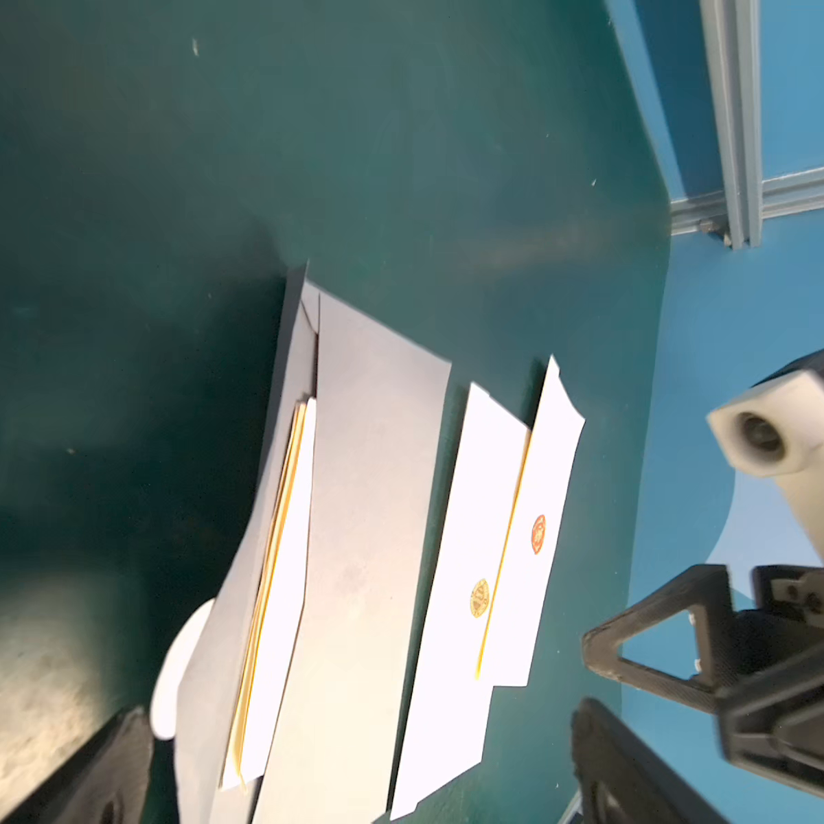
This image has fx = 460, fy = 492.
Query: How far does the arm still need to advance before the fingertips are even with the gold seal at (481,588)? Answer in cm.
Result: 15.8
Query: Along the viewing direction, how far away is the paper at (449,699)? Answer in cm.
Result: 27.2
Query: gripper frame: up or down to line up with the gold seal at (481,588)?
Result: down
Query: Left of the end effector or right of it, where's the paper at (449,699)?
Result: right
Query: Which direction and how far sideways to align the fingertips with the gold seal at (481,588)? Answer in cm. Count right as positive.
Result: 7.6
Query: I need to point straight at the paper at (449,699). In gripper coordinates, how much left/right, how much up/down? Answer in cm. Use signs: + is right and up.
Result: (5.2, -16.1)
